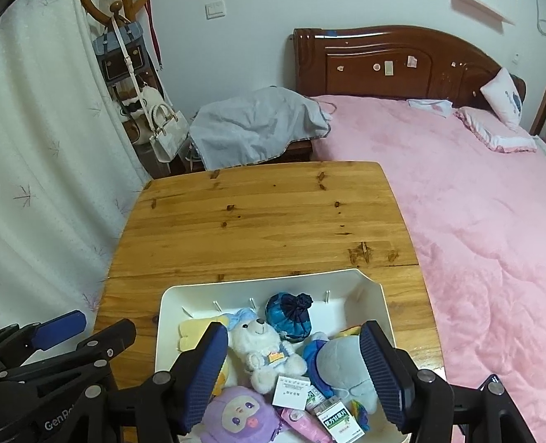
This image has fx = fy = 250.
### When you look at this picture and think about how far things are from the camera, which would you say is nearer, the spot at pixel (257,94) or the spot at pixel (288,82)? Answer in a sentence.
Between the spot at pixel (257,94) and the spot at pixel (288,82), the lens is nearest to the spot at pixel (257,94).

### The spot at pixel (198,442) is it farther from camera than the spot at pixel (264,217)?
no

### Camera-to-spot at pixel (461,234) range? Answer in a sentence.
The depth at the spot at pixel (461,234) is 59.7 cm.

